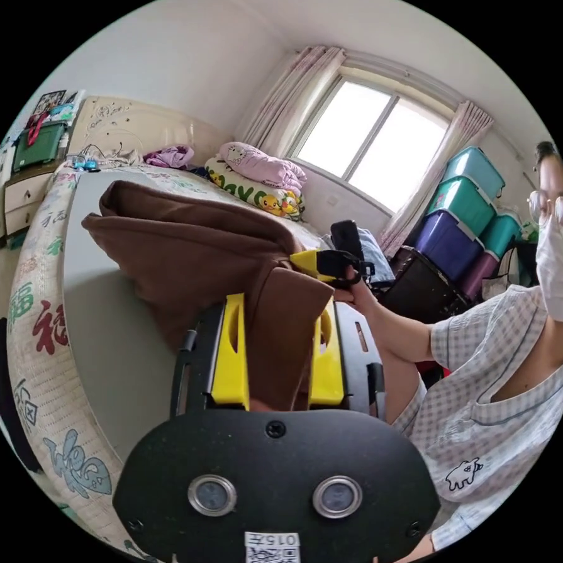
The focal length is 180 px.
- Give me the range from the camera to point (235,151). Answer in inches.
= 69.9
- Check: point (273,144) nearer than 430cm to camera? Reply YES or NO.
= YES
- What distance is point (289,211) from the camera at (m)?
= 1.959
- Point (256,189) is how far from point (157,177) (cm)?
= 100.2
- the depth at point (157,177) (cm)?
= 123.0
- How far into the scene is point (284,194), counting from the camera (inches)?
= 69.4
